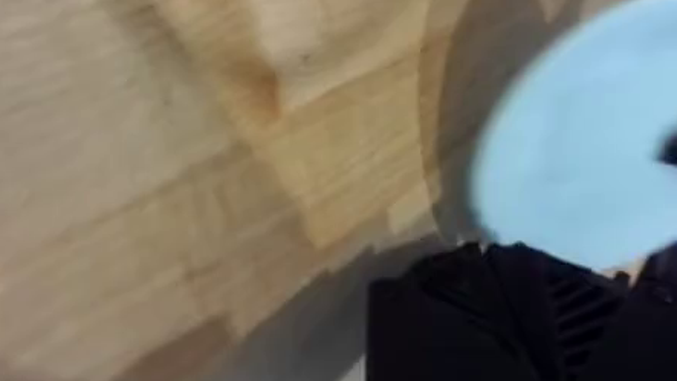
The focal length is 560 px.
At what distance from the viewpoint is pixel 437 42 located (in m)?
0.176

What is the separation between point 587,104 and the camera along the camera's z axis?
0.575 feet

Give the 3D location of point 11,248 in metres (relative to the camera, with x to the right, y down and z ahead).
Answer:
(-0.053, 0.009, 0.092)

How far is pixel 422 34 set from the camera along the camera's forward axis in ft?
0.551

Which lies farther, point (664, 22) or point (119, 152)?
point (664, 22)

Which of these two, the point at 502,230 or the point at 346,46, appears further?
the point at 502,230

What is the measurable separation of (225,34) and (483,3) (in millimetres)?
112

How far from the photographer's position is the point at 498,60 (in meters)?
0.211

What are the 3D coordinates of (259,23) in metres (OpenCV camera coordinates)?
(-0.017, -0.035, 0.120)

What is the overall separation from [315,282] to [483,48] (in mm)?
106

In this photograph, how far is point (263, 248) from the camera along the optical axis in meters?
0.137

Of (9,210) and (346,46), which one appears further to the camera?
(346,46)

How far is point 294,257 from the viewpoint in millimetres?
146

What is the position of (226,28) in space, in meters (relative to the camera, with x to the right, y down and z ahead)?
(-0.022, -0.032, 0.114)

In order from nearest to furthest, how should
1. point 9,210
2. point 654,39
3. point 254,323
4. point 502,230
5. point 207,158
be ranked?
point 9,210 → point 207,158 → point 254,323 → point 654,39 → point 502,230

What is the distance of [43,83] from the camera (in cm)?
9.0

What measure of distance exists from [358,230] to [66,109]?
9.2cm

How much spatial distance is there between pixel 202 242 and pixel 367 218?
0.060 metres

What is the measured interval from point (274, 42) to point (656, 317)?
0.123m

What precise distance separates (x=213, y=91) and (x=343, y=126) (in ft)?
0.144

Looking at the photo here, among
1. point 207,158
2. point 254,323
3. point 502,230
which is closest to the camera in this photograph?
point 207,158

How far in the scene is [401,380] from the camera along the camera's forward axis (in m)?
0.130

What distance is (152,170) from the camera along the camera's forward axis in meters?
0.108
